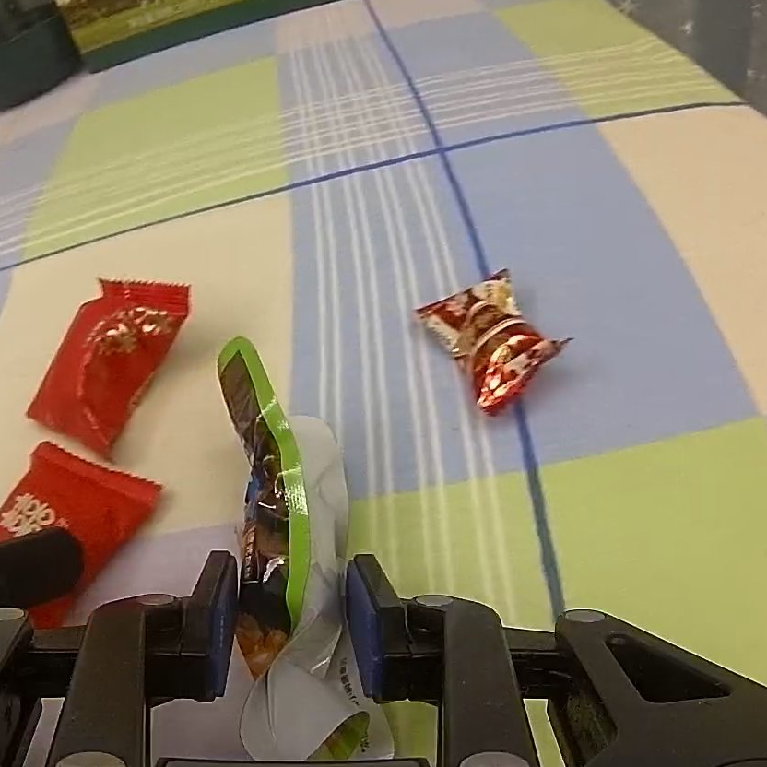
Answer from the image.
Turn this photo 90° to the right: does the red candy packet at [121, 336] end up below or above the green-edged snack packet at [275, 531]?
Above.
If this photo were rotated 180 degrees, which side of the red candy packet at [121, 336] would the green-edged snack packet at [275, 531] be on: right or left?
Left.
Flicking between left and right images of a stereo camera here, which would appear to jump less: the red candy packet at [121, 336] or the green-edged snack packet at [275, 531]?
The red candy packet.
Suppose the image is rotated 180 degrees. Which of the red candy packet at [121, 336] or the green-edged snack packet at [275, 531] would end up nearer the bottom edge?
The red candy packet.
